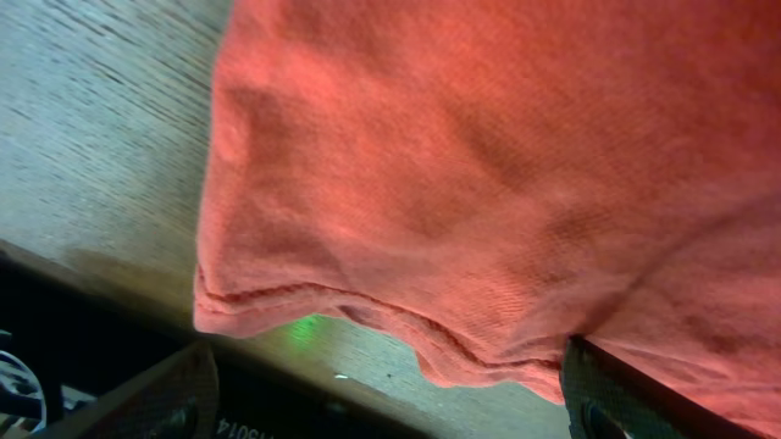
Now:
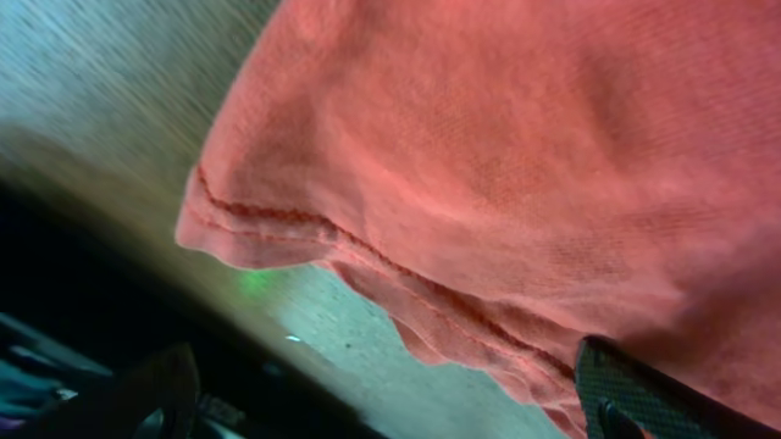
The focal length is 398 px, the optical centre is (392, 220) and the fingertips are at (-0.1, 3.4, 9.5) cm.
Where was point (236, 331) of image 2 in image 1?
[292, 377]
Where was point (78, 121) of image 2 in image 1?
[115, 236]
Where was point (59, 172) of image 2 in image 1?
[114, 275]
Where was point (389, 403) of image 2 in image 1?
[450, 421]
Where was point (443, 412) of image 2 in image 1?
[502, 422]
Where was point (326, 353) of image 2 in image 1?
[374, 384]
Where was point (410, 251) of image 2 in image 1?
[394, 289]
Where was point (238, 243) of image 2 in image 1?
[241, 320]
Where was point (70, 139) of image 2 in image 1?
[114, 250]
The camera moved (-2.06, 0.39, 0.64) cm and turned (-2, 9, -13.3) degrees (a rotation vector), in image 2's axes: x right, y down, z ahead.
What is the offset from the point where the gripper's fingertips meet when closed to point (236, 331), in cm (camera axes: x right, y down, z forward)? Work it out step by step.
In image 1: (292, 377)
Lens distortion: small
With the camera's turn undone = (292, 377) rotated by (2, -9, 13.3) degrees = (190, 334)
Shift in x = 190 - 236 = -46 px
Pixels from centre = 190 - 392 = -202 px
Depth = (focal length * move right - pixels from centre * move ahead) / shift = (398 * (-2.06) - (-202) * 0.64) / (-46) = (-819.88 - (-129.28)) / (-46) = -690.6 / (-46) = 15.0 cm
Right of the camera = (x - centre x) * depth / focal length = (236 - 392) * 15.0 / 398 = -5.9 cm
Down from the camera = (y - centre y) * depth / focal length = (331 - 220) * 15.0 / 398 = 4.2 cm
Offset = (right, down, depth) - fingertips = (-5.9, 4.2, 15.0) - (-0.1, 3.4, 9.5) = (-5.8, 0.8, 5.5) cm
Would closing now pinch that exact spot? no
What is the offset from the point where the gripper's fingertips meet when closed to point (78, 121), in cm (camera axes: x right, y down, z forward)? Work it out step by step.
In image 1: (115, 236)
Lens distortion: small
With the camera's turn undone = (115, 236) rotated by (2, -9, 13.3) degrees = (16, 142)
Shift in x = 16 - 78 = -62 px
Pixels from centre = 16 - 392 = -376 px
Depth = (focal length * move right - pixels from centre * move ahead) / shift = (398 * (-2.06) - (-376) * 0.64) / (-62) = (-819.88 - (-240.64)) / (-62) = -579.24 / (-62) = 9.3 cm
Right of the camera ≈ -7.5 cm
Down from the camera ≈ -2.4 cm
Offset = (right, down, depth) - fingertips = (-7.5, -2.4, 9.3) - (-0.1, 3.4, 9.5) = (-7.4, -5.8, -0.2) cm
Would closing now pinch that exact spot? no
